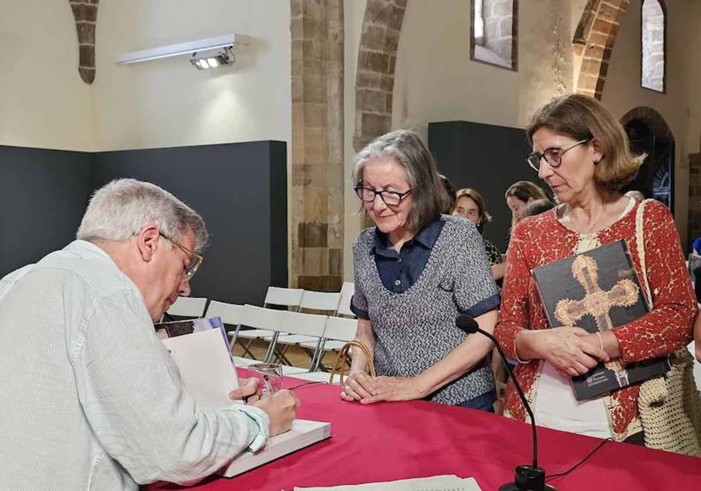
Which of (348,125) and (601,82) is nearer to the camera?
(348,125)

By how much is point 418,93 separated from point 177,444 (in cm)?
892

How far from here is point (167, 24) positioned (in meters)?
10.7

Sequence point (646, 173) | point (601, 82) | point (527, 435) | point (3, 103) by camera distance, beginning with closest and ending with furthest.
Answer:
point (527, 435) < point (3, 103) < point (601, 82) < point (646, 173)

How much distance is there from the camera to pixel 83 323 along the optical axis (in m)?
1.44

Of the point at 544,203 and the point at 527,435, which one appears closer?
the point at 527,435

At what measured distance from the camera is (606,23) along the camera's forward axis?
13.1 metres

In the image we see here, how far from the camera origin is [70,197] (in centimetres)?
1145

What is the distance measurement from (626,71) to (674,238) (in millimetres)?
13666

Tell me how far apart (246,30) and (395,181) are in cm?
767

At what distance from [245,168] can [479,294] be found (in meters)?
7.13

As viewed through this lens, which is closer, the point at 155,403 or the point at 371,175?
the point at 155,403

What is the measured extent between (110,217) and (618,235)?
4.83 feet

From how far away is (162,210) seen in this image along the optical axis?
171 cm

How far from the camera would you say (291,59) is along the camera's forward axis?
355 inches

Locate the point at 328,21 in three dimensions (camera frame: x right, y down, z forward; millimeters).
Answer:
(-263, -2617, 8969)

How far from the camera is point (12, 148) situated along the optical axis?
35.1ft

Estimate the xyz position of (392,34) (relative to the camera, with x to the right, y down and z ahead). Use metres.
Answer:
(0.51, -2.58, 9.40)

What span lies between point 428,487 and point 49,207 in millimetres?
10615

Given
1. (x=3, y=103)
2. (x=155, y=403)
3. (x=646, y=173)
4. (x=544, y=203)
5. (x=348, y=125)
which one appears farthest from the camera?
(x=646, y=173)

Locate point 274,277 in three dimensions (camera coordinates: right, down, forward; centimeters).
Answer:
(-90, 38, 912)

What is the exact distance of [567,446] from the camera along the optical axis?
1.96 meters

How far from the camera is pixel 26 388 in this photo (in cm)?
144
